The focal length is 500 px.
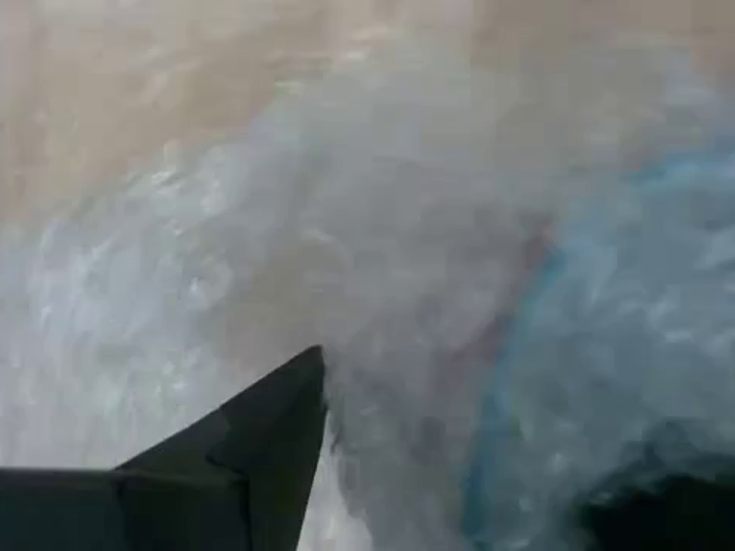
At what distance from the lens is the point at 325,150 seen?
0.479 feet

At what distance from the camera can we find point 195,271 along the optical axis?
0.459 feet

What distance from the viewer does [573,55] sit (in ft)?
0.52

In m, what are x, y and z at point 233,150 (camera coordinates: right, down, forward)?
(-0.039, -0.036, 0.143)

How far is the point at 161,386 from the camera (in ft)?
0.45

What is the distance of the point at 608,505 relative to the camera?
7.2 cm

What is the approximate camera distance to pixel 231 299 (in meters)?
0.14

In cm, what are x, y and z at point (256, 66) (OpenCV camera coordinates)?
(-3.3, -6.2, 14.6)

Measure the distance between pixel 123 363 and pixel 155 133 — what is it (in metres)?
0.06

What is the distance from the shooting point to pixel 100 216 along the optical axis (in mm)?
135

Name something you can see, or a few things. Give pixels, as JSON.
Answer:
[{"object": "wrap", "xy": [679, 337]}]

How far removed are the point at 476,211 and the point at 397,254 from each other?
27mm

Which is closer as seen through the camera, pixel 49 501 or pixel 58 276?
pixel 49 501

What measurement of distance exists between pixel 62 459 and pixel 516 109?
162mm

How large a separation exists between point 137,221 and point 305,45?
0.07 m

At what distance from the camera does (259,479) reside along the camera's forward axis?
0.200 ft
